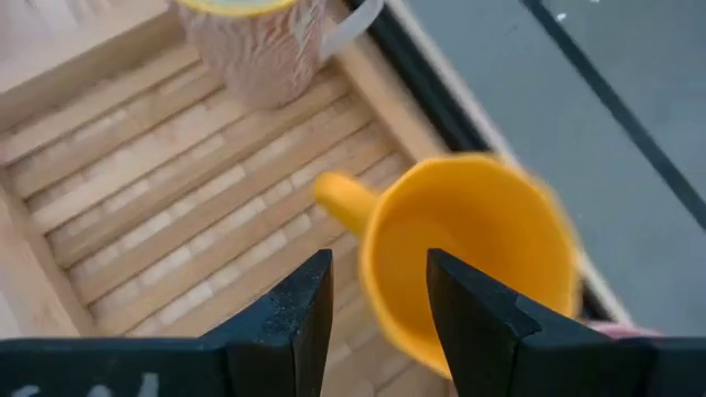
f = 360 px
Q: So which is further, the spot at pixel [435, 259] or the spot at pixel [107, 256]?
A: the spot at pixel [107, 256]
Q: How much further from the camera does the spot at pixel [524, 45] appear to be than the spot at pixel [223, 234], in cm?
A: 96 centimeters farther.
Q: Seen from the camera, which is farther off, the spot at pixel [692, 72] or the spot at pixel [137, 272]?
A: The spot at pixel [692, 72] is further.
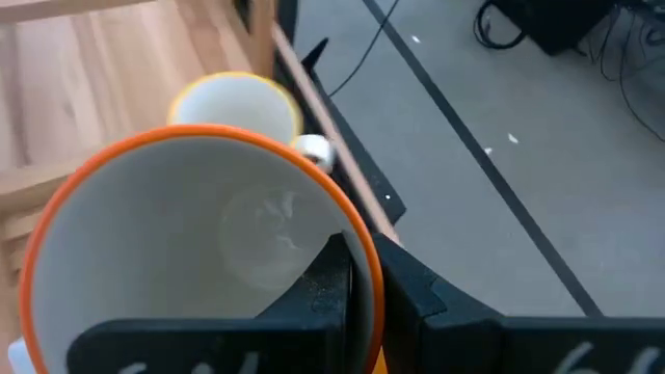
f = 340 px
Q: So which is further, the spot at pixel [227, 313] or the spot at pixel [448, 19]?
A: the spot at pixel [448, 19]
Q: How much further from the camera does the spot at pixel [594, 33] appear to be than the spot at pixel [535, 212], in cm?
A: 43 centimeters farther.
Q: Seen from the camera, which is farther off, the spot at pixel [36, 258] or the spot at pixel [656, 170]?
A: The spot at pixel [656, 170] is further.
